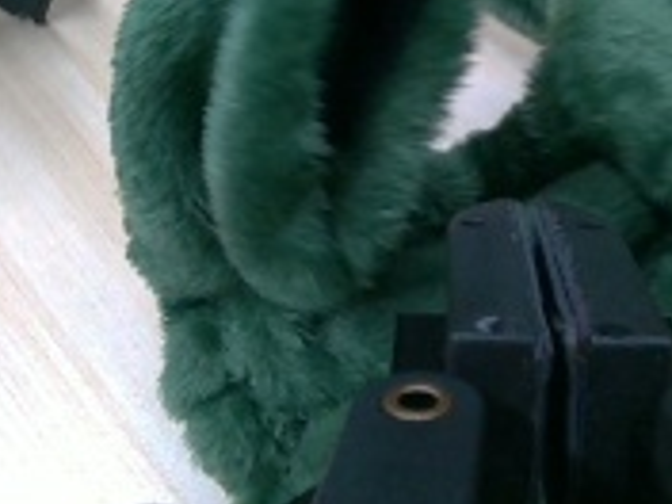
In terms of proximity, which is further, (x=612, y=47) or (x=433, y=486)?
(x=612, y=47)

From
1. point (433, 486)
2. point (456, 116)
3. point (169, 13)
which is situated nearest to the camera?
point (433, 486)

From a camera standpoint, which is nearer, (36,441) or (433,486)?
(433,486)

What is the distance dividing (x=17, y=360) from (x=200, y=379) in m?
0.069

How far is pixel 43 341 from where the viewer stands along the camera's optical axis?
192 millimetres

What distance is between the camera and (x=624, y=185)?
0.421 ft

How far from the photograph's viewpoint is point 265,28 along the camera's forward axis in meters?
0.086

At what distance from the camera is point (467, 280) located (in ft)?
0.278

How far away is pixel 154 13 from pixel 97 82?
0.472 ft

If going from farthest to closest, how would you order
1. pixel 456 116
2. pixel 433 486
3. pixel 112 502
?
pixel 456 116 > pixel 112 502 > pixel 433 486

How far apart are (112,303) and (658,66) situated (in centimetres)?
12.7

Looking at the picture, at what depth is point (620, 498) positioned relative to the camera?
77 mm

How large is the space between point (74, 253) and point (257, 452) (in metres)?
0.085

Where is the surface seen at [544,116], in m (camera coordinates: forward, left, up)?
(0.145, -0.038, 0.024)

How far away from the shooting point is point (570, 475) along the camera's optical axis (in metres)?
0.078

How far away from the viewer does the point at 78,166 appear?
21.7 cm

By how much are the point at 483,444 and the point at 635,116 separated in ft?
0.275

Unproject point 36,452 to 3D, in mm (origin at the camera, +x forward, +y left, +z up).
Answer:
(179, 60, -40)

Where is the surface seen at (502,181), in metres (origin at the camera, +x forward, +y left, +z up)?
(0.161, -0.033, 0.014)

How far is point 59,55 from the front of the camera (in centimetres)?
24.0

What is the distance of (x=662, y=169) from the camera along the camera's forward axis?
12.8cm
